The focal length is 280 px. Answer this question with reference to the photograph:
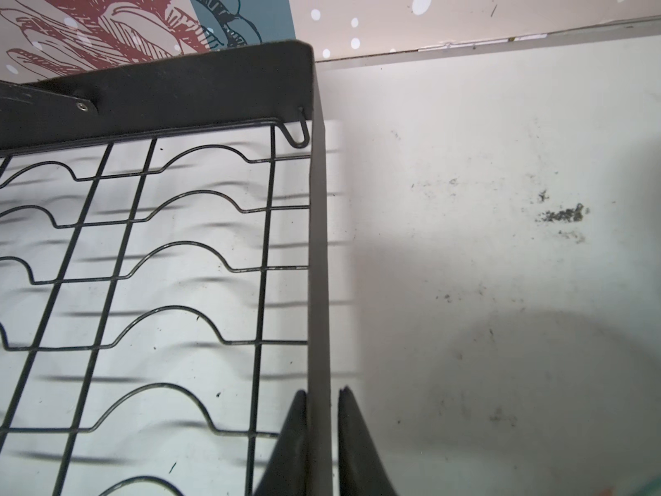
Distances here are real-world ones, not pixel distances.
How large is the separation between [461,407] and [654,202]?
0.16m

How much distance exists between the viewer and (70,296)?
0.562 feet

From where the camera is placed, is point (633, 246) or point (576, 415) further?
point (633, 246)

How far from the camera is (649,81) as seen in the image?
19.8cm

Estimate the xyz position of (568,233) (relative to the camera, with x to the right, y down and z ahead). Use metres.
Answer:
(0.137, -0.008, 0.164)

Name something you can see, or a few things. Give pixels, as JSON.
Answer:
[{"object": "thin side wall", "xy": [318, 257]}]

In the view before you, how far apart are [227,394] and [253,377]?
0.052 ft

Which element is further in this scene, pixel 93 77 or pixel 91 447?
pixel 93 77

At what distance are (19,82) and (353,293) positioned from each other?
445 millimetres

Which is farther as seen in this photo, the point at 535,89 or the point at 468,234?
the point at 535,89

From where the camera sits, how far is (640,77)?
0.20 m

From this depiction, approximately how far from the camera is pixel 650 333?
5.53 inches

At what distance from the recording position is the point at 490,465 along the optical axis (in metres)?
0.13

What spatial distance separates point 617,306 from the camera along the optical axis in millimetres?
147

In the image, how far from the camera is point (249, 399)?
0.15 meters

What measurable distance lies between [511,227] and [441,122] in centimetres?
8.8

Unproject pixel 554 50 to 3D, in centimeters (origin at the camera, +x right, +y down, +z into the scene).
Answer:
(17.5, -14.5, 22.0)

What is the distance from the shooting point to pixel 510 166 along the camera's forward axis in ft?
0.61
